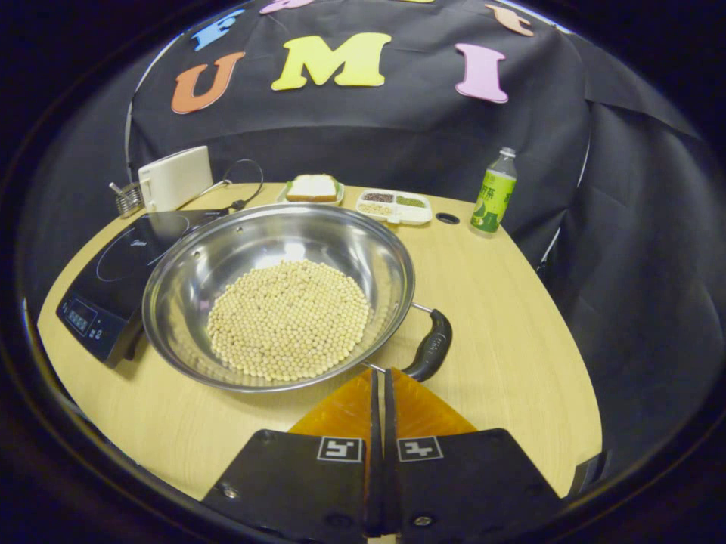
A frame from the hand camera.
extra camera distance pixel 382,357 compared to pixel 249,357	3cm
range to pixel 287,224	32cm
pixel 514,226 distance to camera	75cm
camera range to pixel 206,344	20cm
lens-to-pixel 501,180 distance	37cm
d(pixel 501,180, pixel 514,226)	48cm
